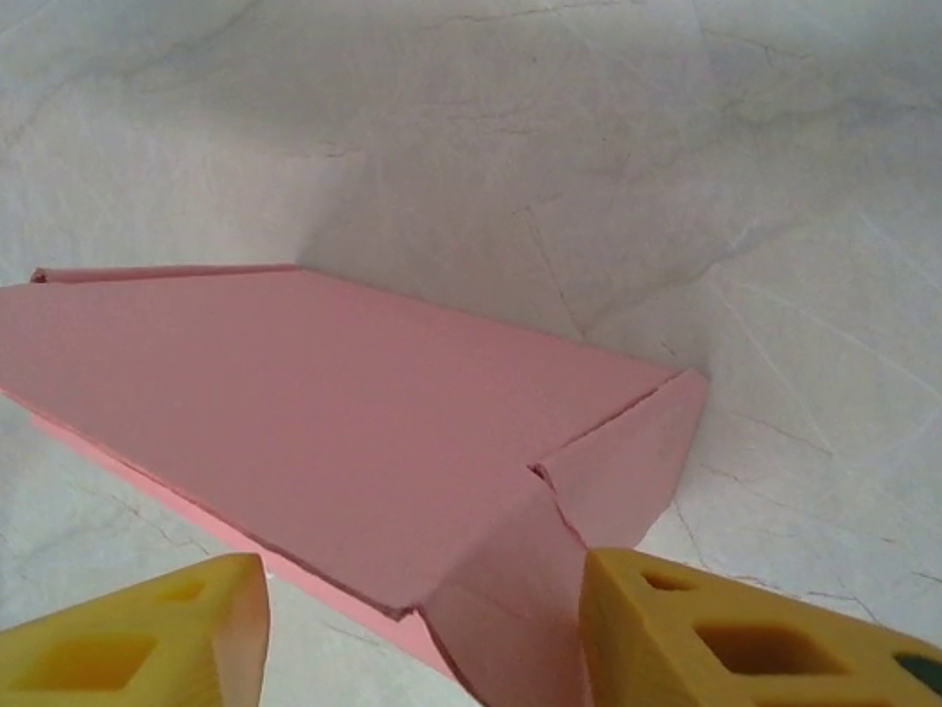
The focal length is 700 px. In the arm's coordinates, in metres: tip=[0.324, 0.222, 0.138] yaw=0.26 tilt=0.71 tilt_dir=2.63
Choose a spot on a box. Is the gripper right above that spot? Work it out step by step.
Box: pixel (294, 405)
Where the gripper would land: (652, 451)
Error right in the picture ≈ -0.033 m
Error up in the picture ≈ 0.022 m
Picture right, in the arm's axes = (cos(yaw), sin(yaw)) = (cos(0.26), sin(0.26)) = (0.966, 0.257)
Picture up, in the arm's axes = (-sin(yaw), cos(yaw)) = (-0.257, 0.966)
Move = error right × picture right + error up × picture up = -0.033 × (0.966, 0.257) + 0.022 × (-0.257, 0.966) = (-0.038, 0.013) m
New position = tip + move = (0.324, 0.222) + (-0.038, 0.013) = (0.286, 0.235) m
Distance to move = √((-0.038)² + 0.013²) = 0.040 m
Lined up (within 0.02 m)? 0.040 ≥ 0.02, so no
